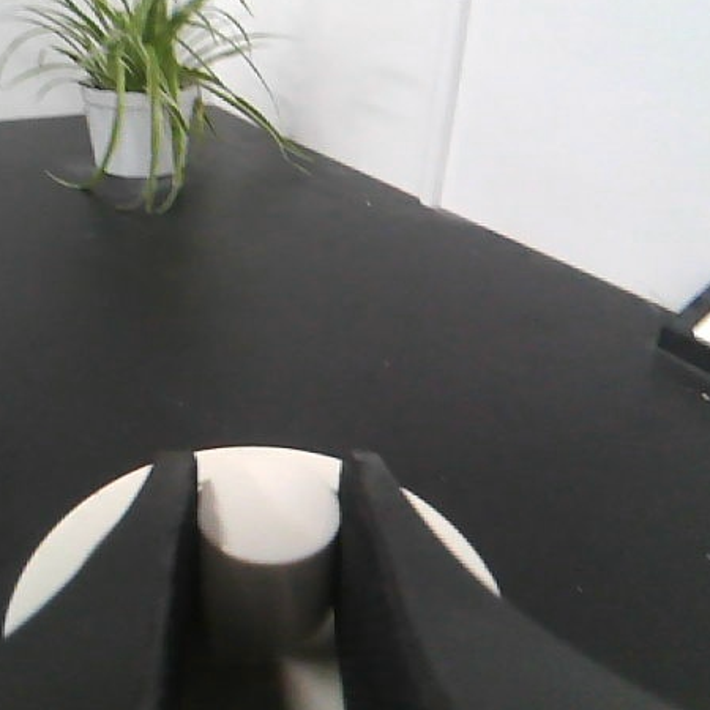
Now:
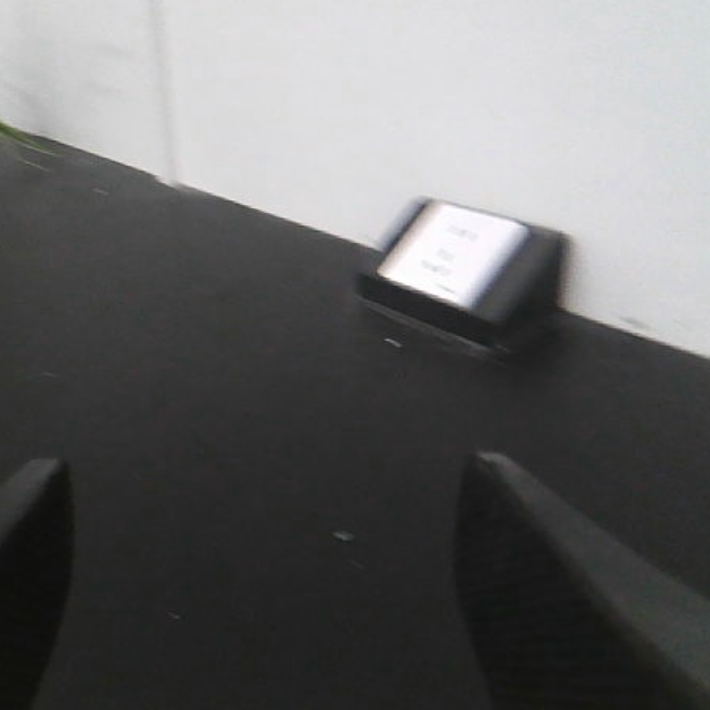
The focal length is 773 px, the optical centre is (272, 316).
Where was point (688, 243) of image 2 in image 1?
out of view
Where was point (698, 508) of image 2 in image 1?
out of view
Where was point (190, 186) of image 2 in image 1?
[451, 212]
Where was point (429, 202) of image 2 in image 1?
out of view
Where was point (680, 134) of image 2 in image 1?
out of view
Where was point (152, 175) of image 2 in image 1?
[408, 194]
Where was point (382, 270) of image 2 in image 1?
[696, 331]
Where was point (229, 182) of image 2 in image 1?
[498, 215]
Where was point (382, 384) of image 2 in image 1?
[703, 431]
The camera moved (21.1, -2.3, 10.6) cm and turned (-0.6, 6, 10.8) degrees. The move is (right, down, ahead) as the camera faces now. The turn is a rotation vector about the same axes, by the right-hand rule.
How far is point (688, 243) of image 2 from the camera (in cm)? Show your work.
In image 1: out of view, so can't triangulate
Depth by eye ≈ 53.8 cm
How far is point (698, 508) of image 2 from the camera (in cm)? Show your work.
In image 1: out of view, so can't triangulate
Depth by eye ≈ 42.7 cm
